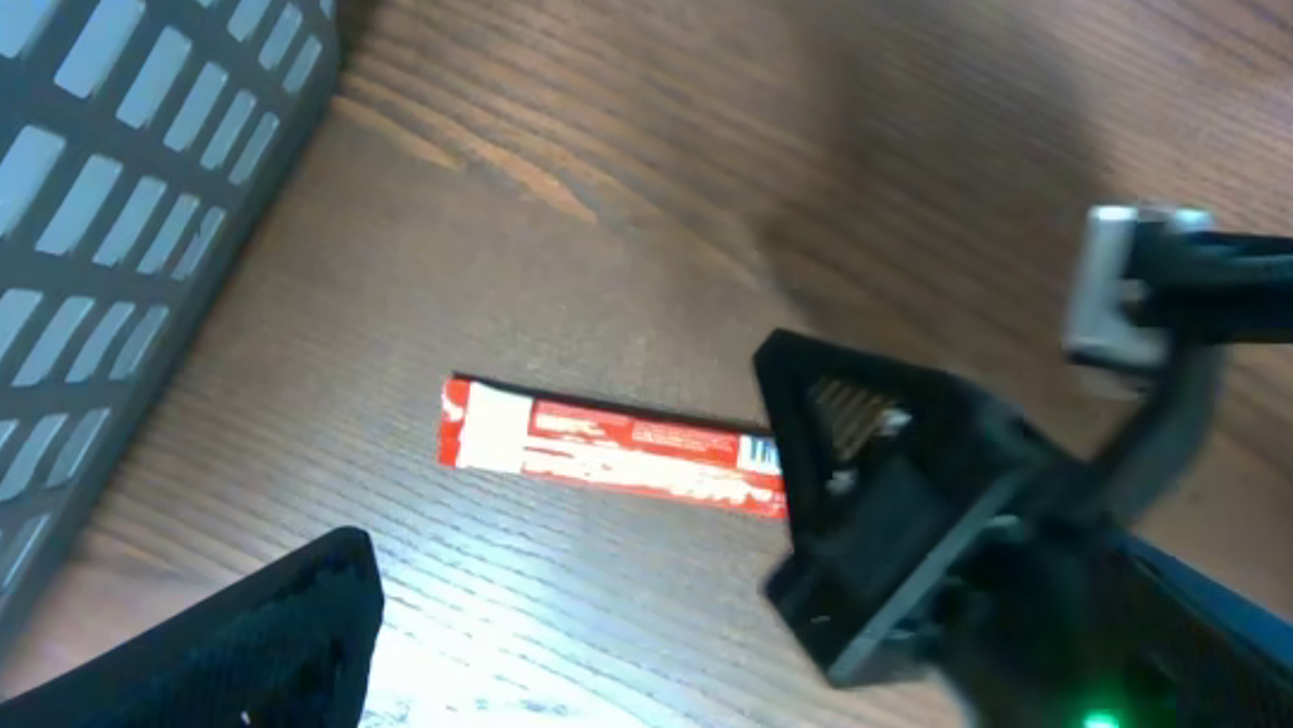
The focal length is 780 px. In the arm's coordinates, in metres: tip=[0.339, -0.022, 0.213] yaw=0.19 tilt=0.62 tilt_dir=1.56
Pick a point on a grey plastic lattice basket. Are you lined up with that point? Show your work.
Grey plastic lattice basket: pixel (149, 34)
Going straight down, the gripper lands at: (639, 465)
Gap right in the picture ~ -0.132 m
Gap up in the picture ~ 0.114 m
Picture right, in the arm's axes = (cos(yaw), sin(yaw)) = (cos(0.19), sin(0.19)) = (0.982, 0.189)
Picture up, in the arm's axes = (-sin(yaw), cos(yaw)) = (-0.189, 0.982)
Move = gap right * picture right + gap up * picture up = -0.132 * (0.982, 0.189) + 0.114 * (-0.189, 0.982) = (-0.151, 0.087) m
Target = tip + move = (0.339, -0.022) + (-0.151, 0.087) = (0.188, 0.065) m
Length of the move = sqrt((-0.151)**2 + 0.087**2) = 0.174 m
Lined up (within 0.02 m)? 0.174 >= 0.02, so no
